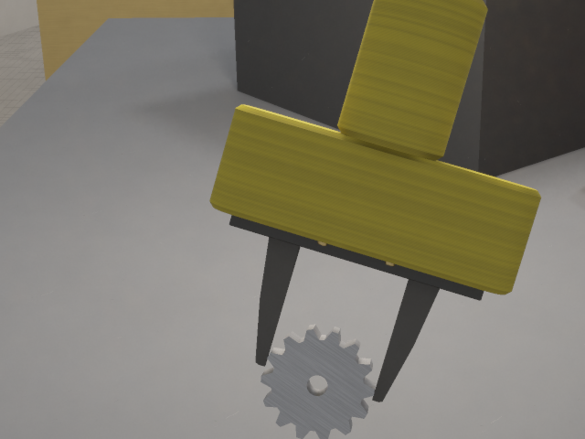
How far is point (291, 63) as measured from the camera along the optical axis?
1.214 metres

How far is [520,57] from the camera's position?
3.295 feet

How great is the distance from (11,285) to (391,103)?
1.437 ft

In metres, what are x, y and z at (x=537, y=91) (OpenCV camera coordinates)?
(0.232, -0.121, 1.033)

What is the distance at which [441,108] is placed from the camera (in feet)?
1.690

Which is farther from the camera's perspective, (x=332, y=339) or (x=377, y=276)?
(x=377, y=276)

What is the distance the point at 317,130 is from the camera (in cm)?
52.3

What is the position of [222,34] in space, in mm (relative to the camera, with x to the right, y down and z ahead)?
(-102, -269, 1593)

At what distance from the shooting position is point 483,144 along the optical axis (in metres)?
1.011

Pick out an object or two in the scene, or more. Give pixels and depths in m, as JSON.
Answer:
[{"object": "gear", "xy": [310, 400], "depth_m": 0.546}]

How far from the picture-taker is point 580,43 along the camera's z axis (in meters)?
1.050

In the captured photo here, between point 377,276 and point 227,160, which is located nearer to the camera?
point 227,160

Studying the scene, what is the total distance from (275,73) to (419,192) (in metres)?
0.745

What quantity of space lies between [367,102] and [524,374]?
0.272 m

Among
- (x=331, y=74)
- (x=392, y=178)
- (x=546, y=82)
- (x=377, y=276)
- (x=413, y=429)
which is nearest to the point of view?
(x=392, y=178)

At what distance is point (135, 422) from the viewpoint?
0.667m

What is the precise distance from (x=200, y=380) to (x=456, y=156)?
0.423m

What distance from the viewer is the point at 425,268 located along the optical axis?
522 millimetres
